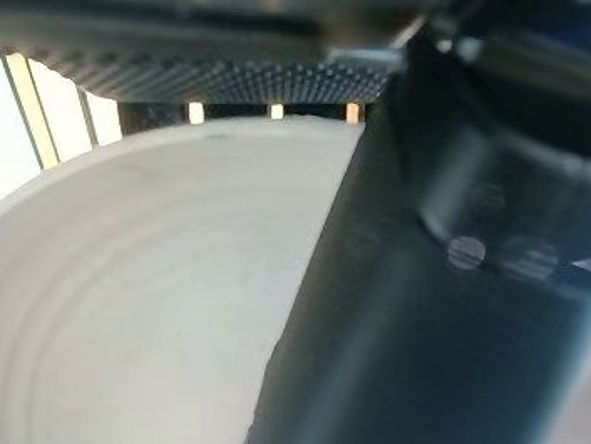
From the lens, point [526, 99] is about 5.6 centimetres away.
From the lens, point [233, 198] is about 11.7 centimetres away.
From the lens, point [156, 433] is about 15.2 centimetres away.
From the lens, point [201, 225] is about 12.5 centimetres away.
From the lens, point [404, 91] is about 6.0 centimetres away.
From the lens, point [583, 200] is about 5.3 centimetres away.
